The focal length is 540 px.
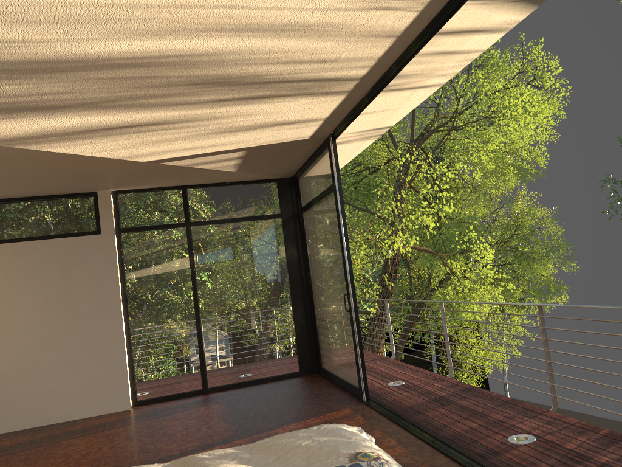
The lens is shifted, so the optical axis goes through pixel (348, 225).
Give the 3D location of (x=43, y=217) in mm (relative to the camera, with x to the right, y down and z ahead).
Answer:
(-3418, -84, 6014)

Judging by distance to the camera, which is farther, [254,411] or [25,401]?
[25,401]

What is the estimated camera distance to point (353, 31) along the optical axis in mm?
2773

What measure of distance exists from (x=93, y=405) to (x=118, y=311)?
1025 millimetres

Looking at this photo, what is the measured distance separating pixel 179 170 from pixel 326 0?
9.86 feet

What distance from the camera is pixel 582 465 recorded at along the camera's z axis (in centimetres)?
287

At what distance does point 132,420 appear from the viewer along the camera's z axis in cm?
540

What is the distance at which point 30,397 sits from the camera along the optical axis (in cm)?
570

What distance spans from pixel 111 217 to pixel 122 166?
2.08 m

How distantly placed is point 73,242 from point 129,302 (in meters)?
0.91

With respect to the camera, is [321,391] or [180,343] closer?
[321,391]

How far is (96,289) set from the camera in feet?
19.7

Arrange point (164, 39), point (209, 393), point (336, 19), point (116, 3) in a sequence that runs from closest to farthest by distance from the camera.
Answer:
point (116, 3), point (164, 39), point (336, 19), point (209, 393)

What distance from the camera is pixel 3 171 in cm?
392

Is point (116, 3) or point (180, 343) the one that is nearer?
point (116, 3)

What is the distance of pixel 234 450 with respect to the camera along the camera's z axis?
6.72 feet

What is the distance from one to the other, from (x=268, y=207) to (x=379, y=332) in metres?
4.13

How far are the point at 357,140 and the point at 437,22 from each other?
285cm

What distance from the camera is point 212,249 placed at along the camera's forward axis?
6514mm

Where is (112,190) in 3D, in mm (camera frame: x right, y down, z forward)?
(-2752, -405, 6249)

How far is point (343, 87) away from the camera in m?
3.70

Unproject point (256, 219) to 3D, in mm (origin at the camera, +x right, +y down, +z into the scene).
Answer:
(-1155, -78, 6698)

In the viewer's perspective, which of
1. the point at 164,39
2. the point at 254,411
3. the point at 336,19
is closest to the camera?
the point at 164,39
